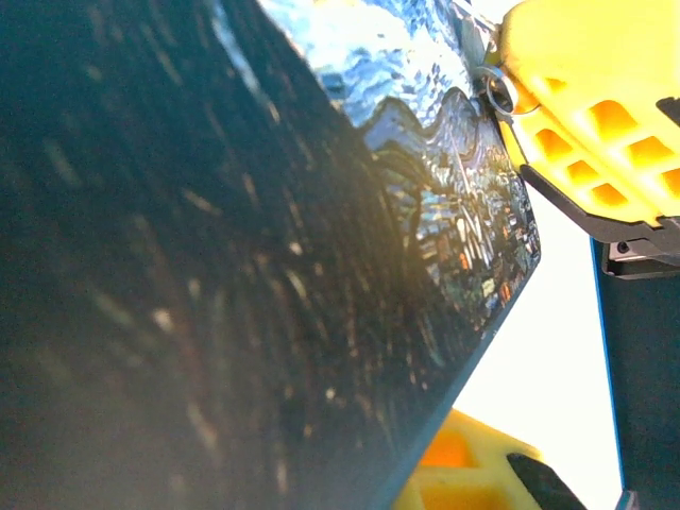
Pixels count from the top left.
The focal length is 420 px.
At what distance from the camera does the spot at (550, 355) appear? 15.3in.
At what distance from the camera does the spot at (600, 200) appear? 4.6in.
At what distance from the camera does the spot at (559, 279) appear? 17.3in.
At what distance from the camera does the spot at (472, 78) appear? 4.1in.
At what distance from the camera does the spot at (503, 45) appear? 3.8in.
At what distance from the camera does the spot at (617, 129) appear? 3.7in.
